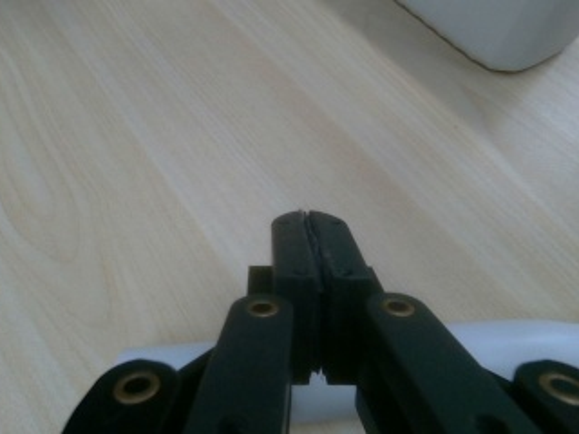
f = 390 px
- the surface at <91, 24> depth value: 20.8 centimetres
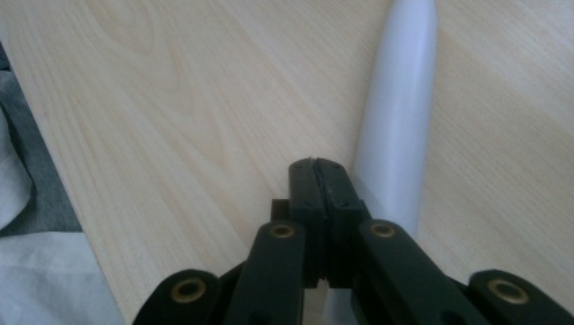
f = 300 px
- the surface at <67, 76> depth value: 14.8 centimetres
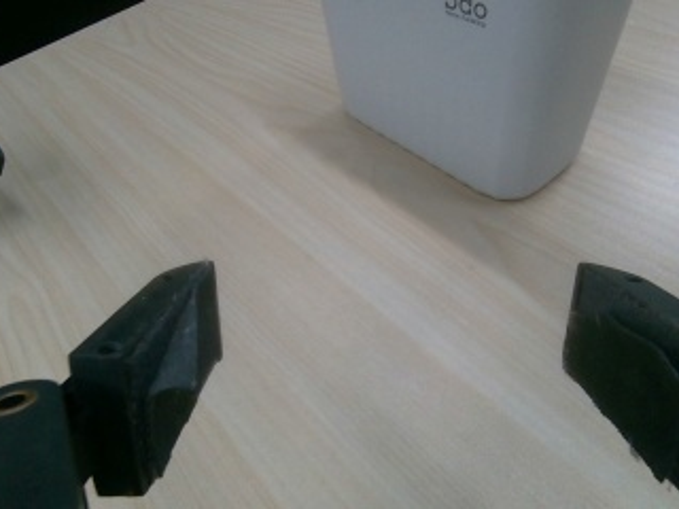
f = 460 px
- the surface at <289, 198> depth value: 25.9 centimetres
